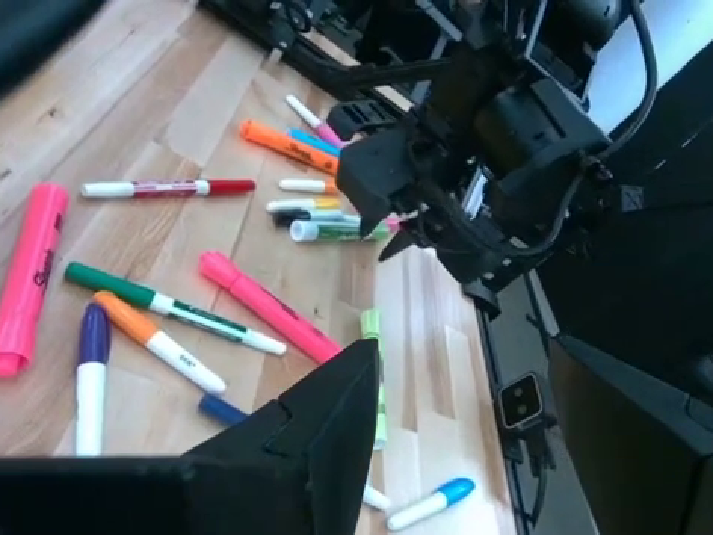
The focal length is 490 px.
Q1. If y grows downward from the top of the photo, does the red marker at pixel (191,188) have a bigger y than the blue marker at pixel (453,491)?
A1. no

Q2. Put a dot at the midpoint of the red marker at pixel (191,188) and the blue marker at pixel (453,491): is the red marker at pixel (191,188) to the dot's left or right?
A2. left

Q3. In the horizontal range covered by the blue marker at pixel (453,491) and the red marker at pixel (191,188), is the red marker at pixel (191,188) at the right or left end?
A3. left

